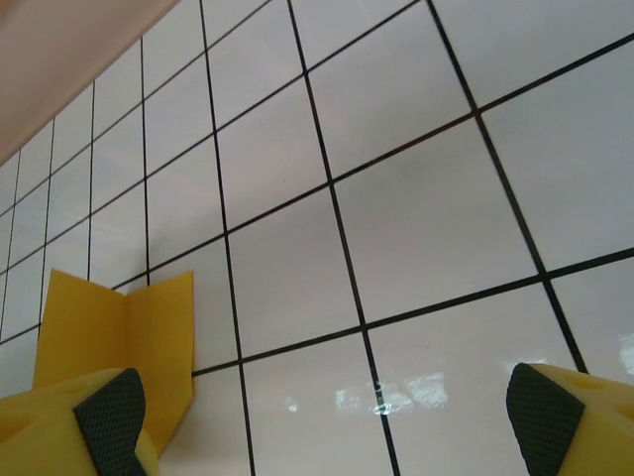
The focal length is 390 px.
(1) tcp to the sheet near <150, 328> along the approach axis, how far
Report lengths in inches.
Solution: about 7.9 inches
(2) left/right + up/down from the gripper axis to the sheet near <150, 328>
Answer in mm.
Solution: left 148 millimeters / down 146 millimeters
